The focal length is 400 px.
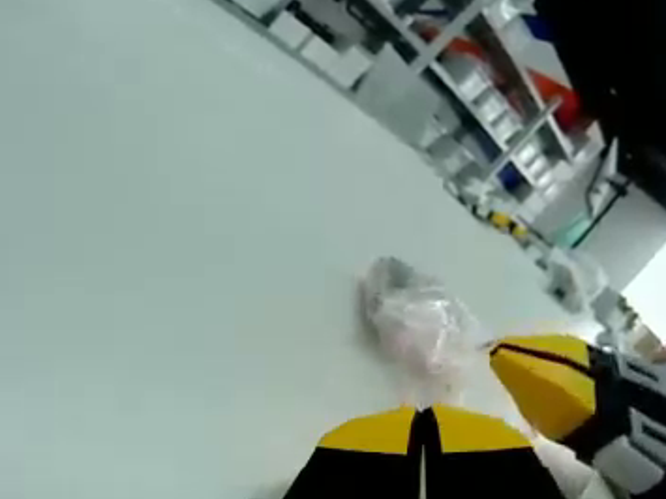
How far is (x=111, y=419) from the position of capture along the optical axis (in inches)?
3.04

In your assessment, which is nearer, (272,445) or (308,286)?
(272,445)

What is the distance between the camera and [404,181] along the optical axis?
2.245 ft

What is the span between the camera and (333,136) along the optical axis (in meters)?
0.557

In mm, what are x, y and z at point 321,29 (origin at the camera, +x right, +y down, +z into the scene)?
(-153, -1616, 2638)

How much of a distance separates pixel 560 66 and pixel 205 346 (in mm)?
4704

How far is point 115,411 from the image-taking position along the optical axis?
0.080 metres

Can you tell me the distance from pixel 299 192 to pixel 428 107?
148.4 centimetres

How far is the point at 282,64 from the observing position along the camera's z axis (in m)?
0.823

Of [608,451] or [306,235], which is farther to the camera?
[306,235]

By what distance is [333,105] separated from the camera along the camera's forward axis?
84.1 cm

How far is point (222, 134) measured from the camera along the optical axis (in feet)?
0.869

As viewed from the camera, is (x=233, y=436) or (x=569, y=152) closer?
(x=233, y=436)

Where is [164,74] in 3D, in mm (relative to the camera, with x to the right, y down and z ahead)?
(-138, -131, 269)

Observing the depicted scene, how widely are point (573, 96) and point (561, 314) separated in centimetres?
404.8

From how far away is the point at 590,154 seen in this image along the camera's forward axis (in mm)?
4041

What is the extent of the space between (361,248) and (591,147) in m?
5.004

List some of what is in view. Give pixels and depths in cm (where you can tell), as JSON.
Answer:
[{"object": "white table", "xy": [94, 218], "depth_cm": 12.1}, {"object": "small clear resealable bag", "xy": [419, 317]}]
